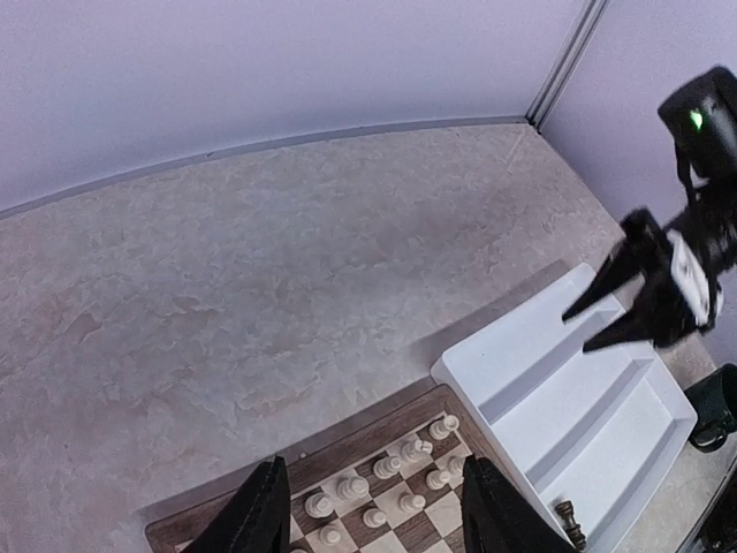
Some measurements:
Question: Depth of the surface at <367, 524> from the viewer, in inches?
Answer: The depth is 10.7 in.

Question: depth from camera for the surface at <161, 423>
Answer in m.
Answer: Approximately 0.304 m.

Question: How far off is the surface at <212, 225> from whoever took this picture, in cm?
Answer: Maybe 43.0 cm.

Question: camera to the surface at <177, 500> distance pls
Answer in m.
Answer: Close to 0.271 m.

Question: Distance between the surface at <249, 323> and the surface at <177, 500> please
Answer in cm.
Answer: About 17.8 cm, straight-line.

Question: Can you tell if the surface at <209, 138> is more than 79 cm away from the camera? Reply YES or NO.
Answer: NO

